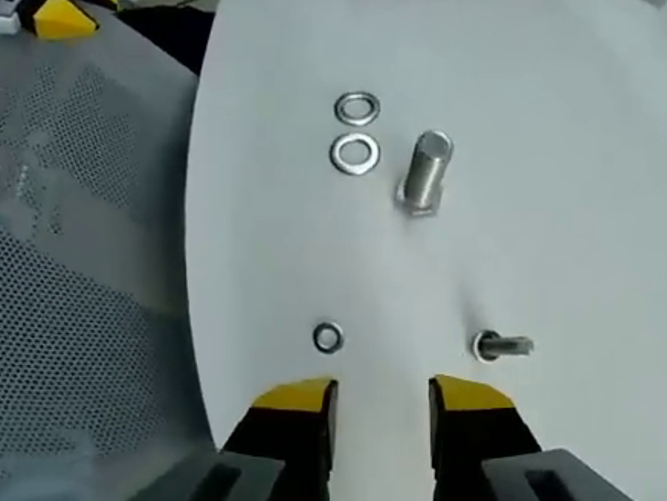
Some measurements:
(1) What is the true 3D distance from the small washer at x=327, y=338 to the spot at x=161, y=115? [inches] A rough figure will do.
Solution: 10 in
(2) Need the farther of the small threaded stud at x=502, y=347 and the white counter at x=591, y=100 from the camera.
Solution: the white counter
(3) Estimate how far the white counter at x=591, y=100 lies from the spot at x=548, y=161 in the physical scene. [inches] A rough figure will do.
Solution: 5 in
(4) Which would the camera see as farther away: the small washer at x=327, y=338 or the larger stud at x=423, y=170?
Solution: the small washer
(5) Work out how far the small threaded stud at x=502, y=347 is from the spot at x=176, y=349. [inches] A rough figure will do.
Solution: 8 in
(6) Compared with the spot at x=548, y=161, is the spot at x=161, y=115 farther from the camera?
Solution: yes
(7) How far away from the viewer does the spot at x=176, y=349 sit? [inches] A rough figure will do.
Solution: 8 in
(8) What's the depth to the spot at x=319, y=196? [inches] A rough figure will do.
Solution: 9 in
